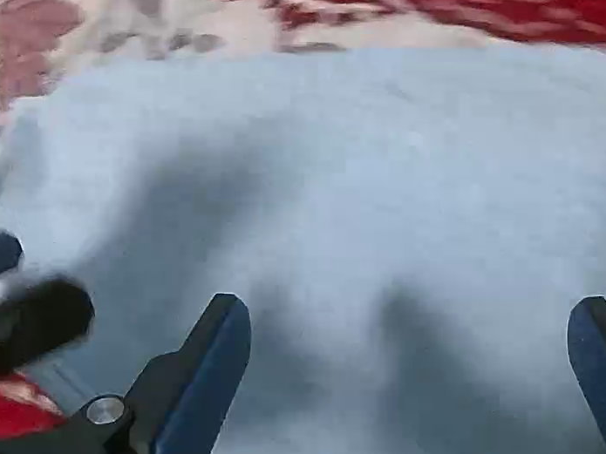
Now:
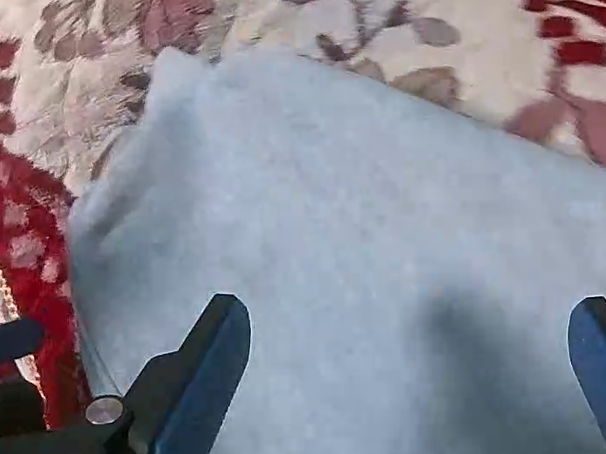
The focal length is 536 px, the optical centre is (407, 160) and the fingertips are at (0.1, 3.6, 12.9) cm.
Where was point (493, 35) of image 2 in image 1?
[247, 32]
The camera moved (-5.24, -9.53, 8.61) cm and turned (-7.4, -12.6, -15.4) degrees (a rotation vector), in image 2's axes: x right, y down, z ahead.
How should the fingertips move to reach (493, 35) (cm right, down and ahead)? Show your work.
In image 1: (247, 32)
Lens distortion: too large to triangulate
Depth by eye ~ 30.1 cm
Right of the camera ~ 4.9 cm
Down from the camera ~ -7.2 cm
From the fingertips = (right, down, depth) - fingertips = (4.9, -7.2, 30.1) - (0.1, 3.6, 12.9) = (4.8, -10.8, 17.2) cm
Between the fingers? no
